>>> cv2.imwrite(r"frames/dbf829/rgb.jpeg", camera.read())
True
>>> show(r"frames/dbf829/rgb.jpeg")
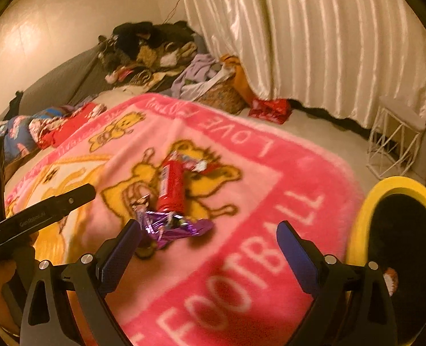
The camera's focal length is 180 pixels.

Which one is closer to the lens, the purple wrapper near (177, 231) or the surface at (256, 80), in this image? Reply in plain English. Looking at the purple wrapper near (177, 231) and the surface at (256, 80), what sits nearer the lens is the purple wrapper near (177, 231).
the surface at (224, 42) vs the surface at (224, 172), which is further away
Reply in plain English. When the surface at (224, 42) and the surface at (224, 172) are compared by camera distance, the farther is the surface at (224, 42).
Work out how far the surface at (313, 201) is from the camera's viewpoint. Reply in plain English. From the viewpoint of this photo, the surface at (313, 201) is 19.7cm away.
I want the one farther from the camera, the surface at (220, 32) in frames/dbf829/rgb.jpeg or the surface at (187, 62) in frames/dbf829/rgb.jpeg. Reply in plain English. From the camera's viewpoint, the farther of the surface at (220, 32) in frames/dbf829/rgb.jpeg and the surface at (187, 62) in frames/dbf829/rgb.jpeg is the surface at (187, 62) in frames/dbf829/rgb.jpeg.
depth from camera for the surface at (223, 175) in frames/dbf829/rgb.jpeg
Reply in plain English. In camera coordinates, the surface at (223, 175) in frames/dbf829/rgb.jpeg has a depth of 25.9cm.
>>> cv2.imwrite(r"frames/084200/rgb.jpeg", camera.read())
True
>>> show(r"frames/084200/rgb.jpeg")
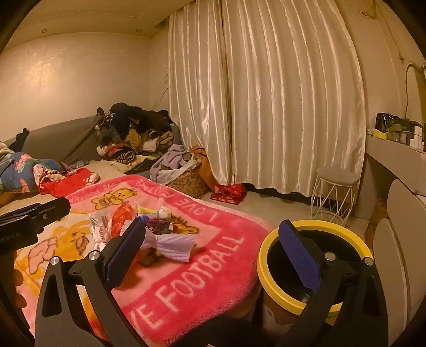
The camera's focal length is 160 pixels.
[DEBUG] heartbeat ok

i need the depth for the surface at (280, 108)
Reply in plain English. The camera sees the surface at (280, 108) at a depth of 121.3cm.
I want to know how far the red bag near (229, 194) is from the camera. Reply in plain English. In camera coordinates, the red bag near (229, 194) has a depth of 163.2cm.
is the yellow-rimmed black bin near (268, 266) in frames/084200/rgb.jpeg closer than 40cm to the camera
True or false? true
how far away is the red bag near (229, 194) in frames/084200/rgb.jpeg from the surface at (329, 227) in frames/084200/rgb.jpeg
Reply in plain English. As the crow flies, the surface at (329, 227) in frames/084200/rgb.jpeg to the red bag near (229, 194) in frames/084200/rgb.jpeg is 131.4cm.
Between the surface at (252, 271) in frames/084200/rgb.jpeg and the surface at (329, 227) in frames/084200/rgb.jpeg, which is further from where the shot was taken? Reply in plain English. Seen from the camera, of the surface at (329, 227) in frames/084200/rgb.jpeg and the surface at (252, 271) in frames/084200/rgb.jpeg the further one is the surface at (329, 227) in frames/084200/rgb.jpeg.
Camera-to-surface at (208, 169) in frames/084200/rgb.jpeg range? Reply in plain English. The camera is separated from the surface at (208, 169) in frames/084200/rgb.jpeg by 163.2cm.
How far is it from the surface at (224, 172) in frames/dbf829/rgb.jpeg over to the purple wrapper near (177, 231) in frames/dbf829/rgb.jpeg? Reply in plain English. The segment joining the surface at (224, 172) in frames/dbf829/rgb.jpeg and the purple wrapper near (177, 231) in frames/dbf829/rgb.jpeg has a length of 12.4cm.
